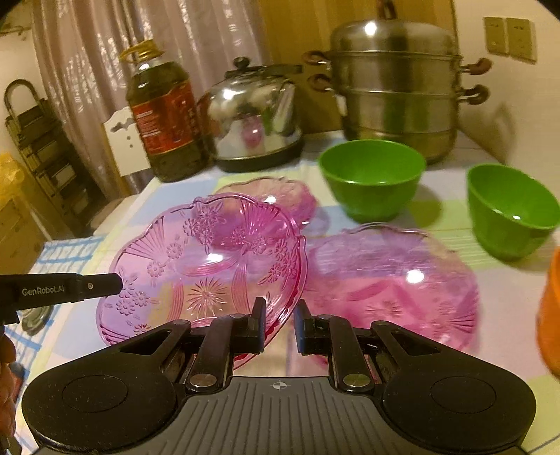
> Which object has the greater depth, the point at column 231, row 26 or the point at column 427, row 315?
point at column 231, row 26
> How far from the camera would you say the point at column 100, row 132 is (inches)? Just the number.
61
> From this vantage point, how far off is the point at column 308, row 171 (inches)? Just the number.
20
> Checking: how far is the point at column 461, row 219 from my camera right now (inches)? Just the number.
12
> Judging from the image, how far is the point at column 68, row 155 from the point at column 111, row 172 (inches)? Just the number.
20
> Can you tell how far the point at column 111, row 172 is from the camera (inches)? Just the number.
71
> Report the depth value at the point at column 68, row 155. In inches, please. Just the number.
65
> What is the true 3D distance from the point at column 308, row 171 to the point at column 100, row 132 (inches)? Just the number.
75
